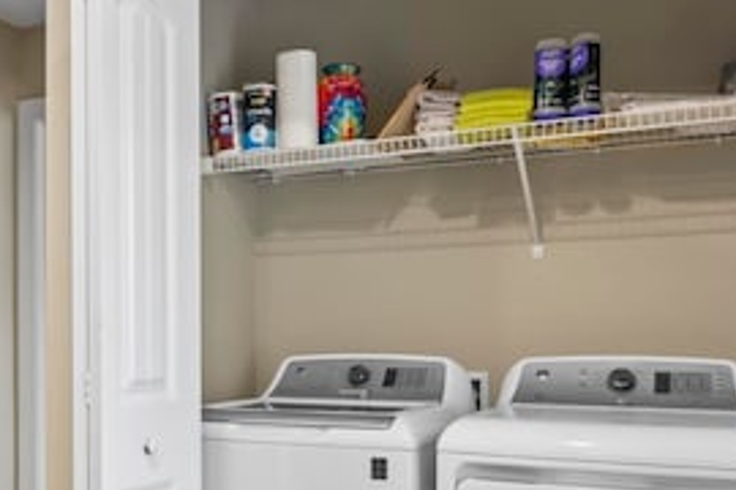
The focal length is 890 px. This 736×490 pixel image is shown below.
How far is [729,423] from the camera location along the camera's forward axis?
1966 millimetres

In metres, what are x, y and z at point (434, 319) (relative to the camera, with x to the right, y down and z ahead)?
(0.19, 0.23, 2.64)

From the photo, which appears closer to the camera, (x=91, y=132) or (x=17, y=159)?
(x=91, y=132)

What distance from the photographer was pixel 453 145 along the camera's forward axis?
7.38 ft

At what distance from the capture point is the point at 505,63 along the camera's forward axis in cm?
269

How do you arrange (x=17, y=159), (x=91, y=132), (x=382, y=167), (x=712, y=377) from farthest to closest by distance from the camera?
(x=17, y=159), (x=382, y=167), (x=712, y=377), (x=91, y=132)

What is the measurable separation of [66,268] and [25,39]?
1.86m

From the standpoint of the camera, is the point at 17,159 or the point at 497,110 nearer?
the point at 497,110

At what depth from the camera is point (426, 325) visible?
2.65 m

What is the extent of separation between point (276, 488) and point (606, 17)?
156cm

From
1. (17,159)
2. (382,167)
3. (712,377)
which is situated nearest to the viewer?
(712,377)

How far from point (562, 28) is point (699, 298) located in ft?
2.74

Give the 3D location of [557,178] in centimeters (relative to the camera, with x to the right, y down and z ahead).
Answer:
(50, -17, 255)

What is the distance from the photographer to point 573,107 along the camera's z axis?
216 centimetres

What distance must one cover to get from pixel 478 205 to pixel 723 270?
2.16ft

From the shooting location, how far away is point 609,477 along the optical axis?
1.80 meters

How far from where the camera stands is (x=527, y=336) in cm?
253

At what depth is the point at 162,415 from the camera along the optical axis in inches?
76.5

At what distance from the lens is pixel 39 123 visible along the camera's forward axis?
11.8 feet

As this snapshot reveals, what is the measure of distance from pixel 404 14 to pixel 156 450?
156cm

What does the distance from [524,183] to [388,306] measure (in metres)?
0.60

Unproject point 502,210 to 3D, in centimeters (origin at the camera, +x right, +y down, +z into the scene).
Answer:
(37, -8, 260)

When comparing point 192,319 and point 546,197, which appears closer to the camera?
point 192,319
